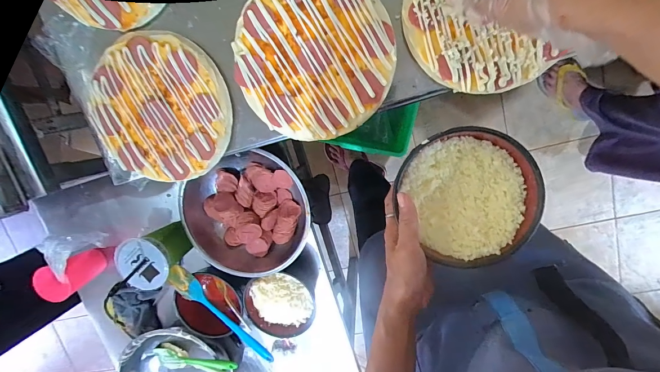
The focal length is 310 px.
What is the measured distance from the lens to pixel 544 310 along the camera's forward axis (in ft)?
0.968

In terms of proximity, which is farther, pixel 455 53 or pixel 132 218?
pixel 132 218

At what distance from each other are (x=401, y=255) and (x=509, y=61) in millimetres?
258

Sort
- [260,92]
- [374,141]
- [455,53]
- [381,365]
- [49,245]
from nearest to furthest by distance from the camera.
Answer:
[381,365] < [455,53] < [260,92] < [49,245] < [374,141]

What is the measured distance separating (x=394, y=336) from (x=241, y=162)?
421mm

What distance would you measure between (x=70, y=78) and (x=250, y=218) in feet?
1.129

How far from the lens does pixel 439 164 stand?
352 mm

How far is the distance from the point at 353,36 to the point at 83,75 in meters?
0.376

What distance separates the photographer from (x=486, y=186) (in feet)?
1.134

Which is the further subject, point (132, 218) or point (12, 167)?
point (132, 218)

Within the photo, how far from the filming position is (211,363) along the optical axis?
62.8 cm

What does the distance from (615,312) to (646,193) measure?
3.584 feet

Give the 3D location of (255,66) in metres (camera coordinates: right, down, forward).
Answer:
(-0.096, -0.154, 0.404)

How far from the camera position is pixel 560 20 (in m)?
0.243

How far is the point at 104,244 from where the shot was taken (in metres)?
0.602

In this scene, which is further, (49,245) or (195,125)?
(49,245)

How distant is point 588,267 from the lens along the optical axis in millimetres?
369

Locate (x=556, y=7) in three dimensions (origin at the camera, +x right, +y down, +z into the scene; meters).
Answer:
(0.178, -0.141, 0.247)

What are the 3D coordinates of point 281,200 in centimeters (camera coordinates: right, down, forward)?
(-9.5, 2.9, 61.3)

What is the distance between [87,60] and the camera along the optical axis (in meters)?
0.435

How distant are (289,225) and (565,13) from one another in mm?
487

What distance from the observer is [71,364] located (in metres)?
1.550

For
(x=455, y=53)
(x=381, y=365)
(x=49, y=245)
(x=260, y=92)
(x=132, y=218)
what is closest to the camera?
(x=381, y=365)
